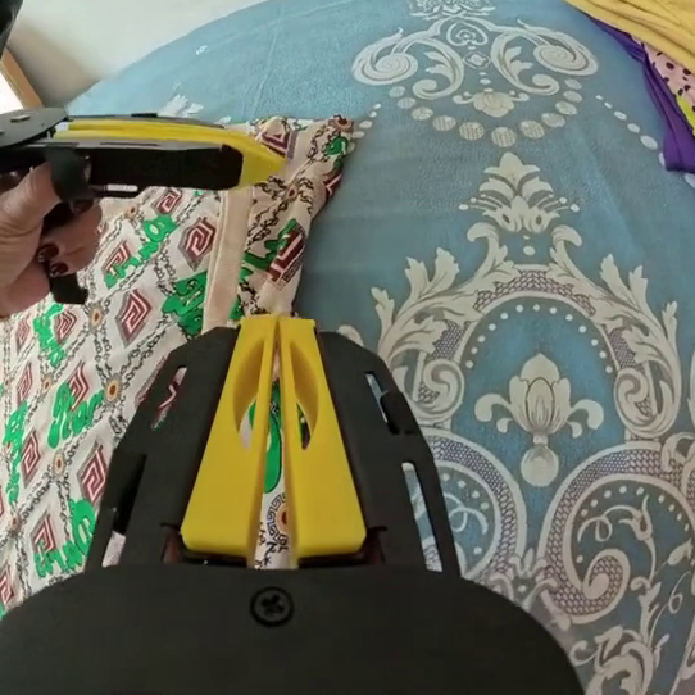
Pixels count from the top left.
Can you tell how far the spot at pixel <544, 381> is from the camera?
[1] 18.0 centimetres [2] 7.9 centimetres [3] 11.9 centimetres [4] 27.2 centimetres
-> 1
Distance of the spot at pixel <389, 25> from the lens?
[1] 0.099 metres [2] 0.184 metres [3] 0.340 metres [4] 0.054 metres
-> 3
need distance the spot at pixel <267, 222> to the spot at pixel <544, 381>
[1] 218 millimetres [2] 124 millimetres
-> 1
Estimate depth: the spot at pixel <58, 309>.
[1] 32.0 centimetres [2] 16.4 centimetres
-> 1
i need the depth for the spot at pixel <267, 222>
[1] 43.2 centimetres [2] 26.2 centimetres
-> 2
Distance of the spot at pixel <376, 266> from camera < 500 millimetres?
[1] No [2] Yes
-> 2
